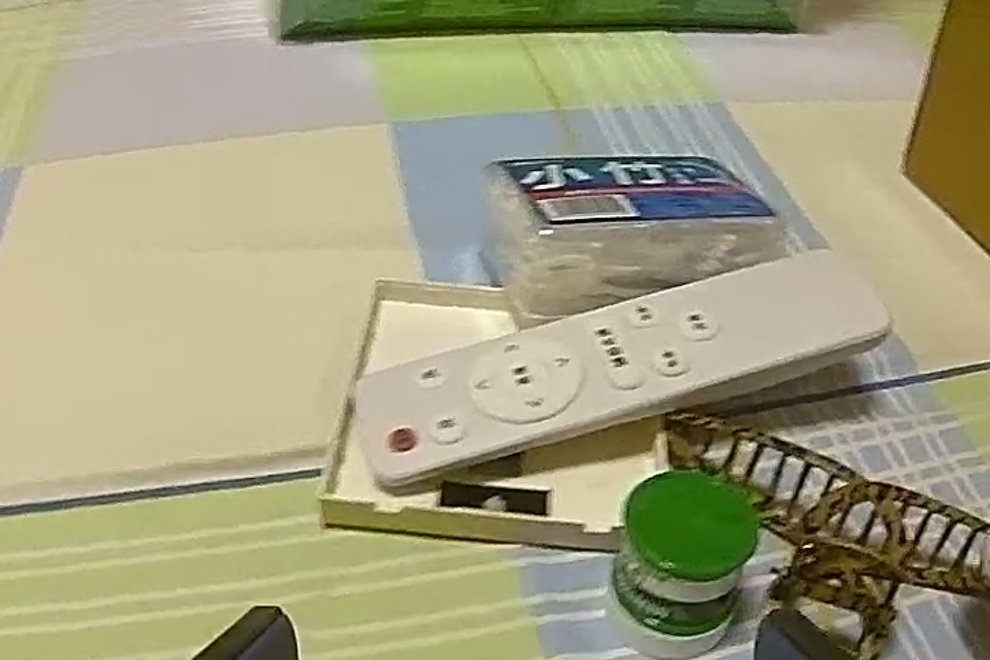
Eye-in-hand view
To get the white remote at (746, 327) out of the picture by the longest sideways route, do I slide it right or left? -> Left
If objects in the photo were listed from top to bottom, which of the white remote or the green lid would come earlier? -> The white remote
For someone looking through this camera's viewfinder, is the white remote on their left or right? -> Right
